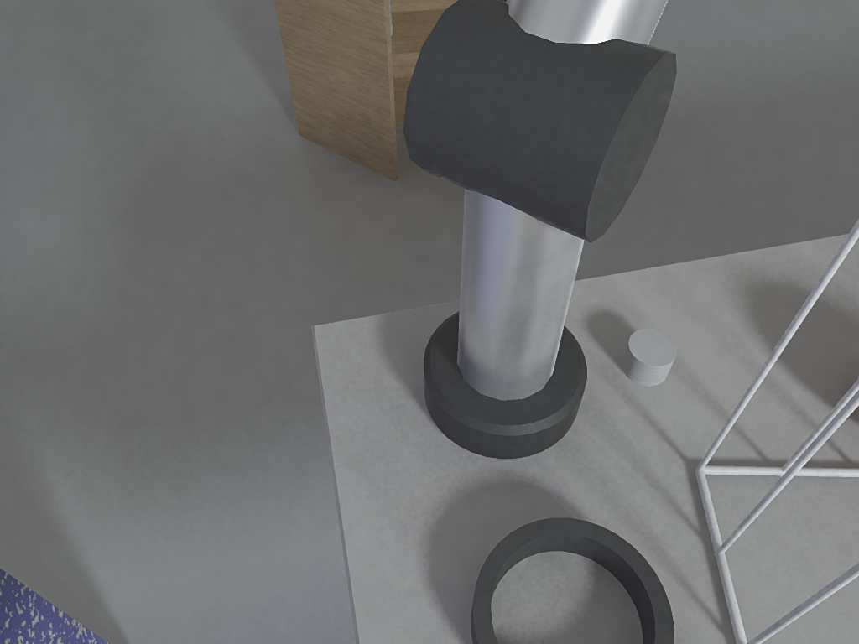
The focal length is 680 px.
How far back from the lens is pixel 804,5? In millimetres, please. A rough figure will do.
approximately 2162 millimetres

How far back from the lens is the cap @ 648,356? In millimetres, please. A rough figure will do.
approximately 412 millimetres

How far back from the lens is pixel 501,376? In millimetres, please. A rough figure will do.
approximately 361 millimetres

How far back from the lens is pixel 445,69? In millimetres, please. A rough figure will do.
approximately 245 millimetres

How far back from the lens is pixel 476,326? In millimetres, please. A rough figure will do.
approximately 341 millimetres

